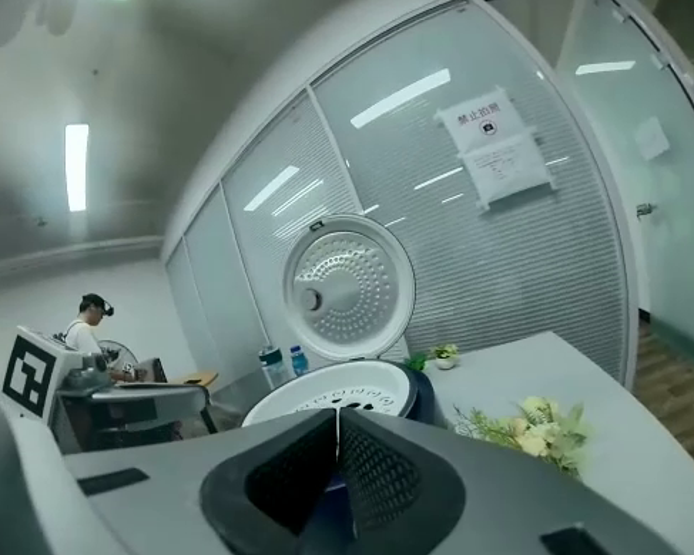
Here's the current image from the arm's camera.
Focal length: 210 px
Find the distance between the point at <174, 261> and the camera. The depth is 99.2 inches.
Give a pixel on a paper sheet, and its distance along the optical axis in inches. <499, 133>, 28.3 inches
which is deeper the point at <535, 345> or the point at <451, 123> The point at <451, 123>.
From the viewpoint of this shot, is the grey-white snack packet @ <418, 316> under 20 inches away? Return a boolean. I can't answer that: there isn't a grey-white snack packet in the photo.
